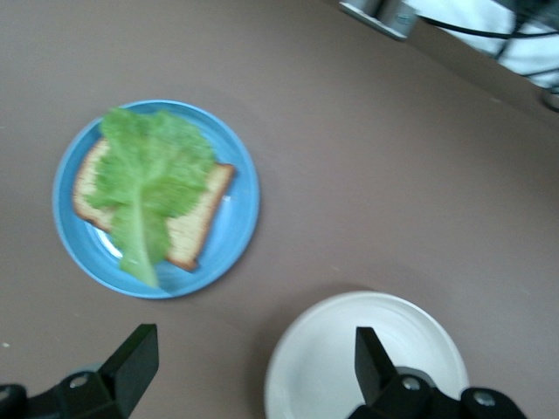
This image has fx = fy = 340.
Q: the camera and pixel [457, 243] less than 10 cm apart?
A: no
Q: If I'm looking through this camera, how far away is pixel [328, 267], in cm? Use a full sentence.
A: Looking through the camera, pixel [328, 267] is about 35.9 cm away.
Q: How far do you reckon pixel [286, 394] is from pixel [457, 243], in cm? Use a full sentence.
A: A string stretched from pixel [286, 394] to pixel [457, 243] would measure 24.1 cm.
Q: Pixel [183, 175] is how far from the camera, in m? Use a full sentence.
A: Pixel [183, 175] has a depth from the camera of 0.318 m.
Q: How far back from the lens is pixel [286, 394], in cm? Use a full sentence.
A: Pixel [286, 394] is at a depth of 33.0 cm.
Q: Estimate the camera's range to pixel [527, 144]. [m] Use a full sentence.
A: From where the picture was taken, pixel [527, 144] is about 0.384 m away.
